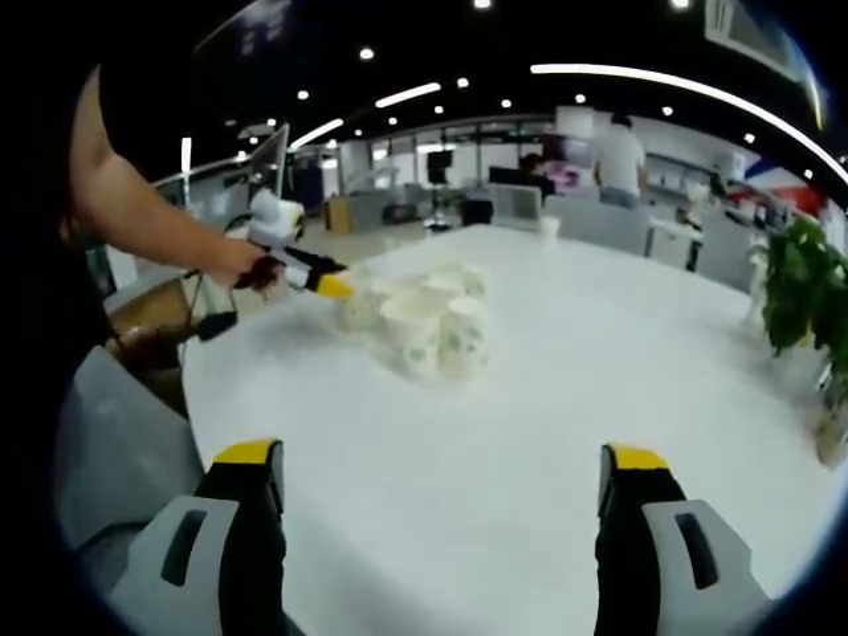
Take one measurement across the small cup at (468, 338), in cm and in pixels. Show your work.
Real span ≈ 5.7 cm
Endpoints: (440, 337), (490, 339)
Span in pixels = √((490 − 440)² + (339 − 337)²) = 50 px
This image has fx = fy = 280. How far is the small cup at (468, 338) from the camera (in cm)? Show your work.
Distance = focal length × real span ÷ span in pixels = 280 × 5.7 ÷ 50 = 31.9 cm
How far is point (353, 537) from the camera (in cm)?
15.9
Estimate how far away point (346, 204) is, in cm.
448.9
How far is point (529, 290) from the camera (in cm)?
54.4
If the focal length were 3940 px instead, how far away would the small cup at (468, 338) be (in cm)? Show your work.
Distance = focal length × real span ÷ span in pixels = 3940 × 5.7 ÷ 50 = 449.2 cm
